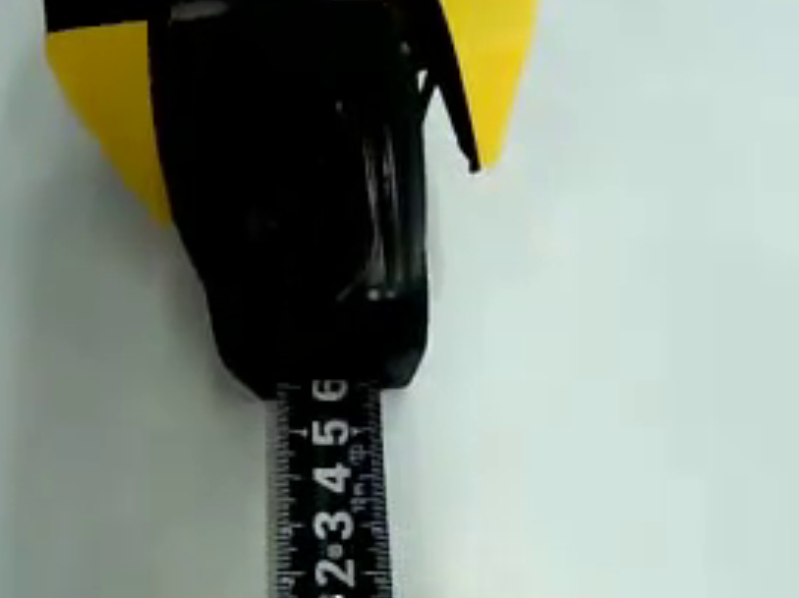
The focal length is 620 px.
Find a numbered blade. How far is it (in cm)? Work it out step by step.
Location: (331, 584)
Edge pixels: (275, 530), (387, 530)
Apparent span = 387 - 275 = 112 px
Physical span ≈ 2.2 cm
Distance from the camera = focal length × physical span / apparent span = 620 × 2.2 / 112 = 12.2 cm
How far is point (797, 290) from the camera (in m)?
0.145
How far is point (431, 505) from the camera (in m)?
0.136
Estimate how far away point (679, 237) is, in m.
0.155
